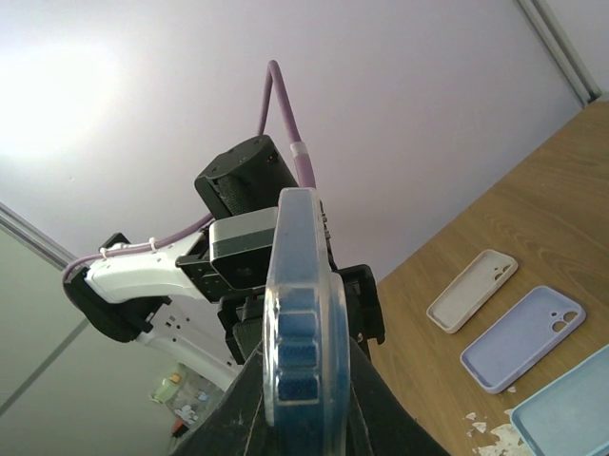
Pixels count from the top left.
**length the case at <534, 327> please
No need to be exact. Reply in plain English.**
Judging from the image, the case at <534, 327> is about 152 millimetres long.

